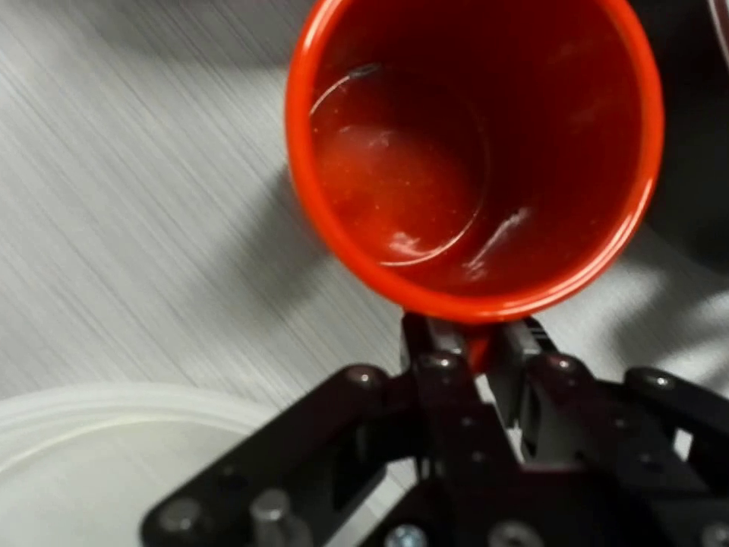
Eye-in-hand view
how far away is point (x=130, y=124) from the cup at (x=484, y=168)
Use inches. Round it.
6 in
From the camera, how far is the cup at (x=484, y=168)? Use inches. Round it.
8 in
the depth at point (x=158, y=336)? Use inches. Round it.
10 in
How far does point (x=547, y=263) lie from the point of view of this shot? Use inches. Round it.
6 in
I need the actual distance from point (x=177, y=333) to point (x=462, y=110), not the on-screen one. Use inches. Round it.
6 in
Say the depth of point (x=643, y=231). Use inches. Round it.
10 in
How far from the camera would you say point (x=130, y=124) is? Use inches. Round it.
9 in
